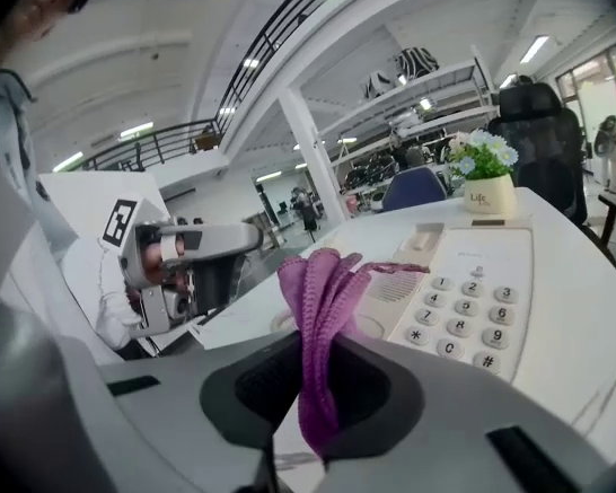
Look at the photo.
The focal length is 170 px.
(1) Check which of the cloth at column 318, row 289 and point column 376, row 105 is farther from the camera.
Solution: Point column 376, row 105.
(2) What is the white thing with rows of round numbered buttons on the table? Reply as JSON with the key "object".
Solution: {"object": "desk phone"}
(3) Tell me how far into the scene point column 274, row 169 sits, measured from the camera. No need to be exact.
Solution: 5.2 m.
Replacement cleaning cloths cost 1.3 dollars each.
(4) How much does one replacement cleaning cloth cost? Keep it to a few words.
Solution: 1.3 dollars
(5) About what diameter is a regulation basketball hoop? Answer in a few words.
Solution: About 46 cm (18 inches)
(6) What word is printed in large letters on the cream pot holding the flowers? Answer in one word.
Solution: Life
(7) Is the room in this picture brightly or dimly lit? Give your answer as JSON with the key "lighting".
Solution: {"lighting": "bright"}
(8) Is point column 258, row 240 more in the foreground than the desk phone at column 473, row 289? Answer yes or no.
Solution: No.
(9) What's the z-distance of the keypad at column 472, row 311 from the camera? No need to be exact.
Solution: 0.1 m.
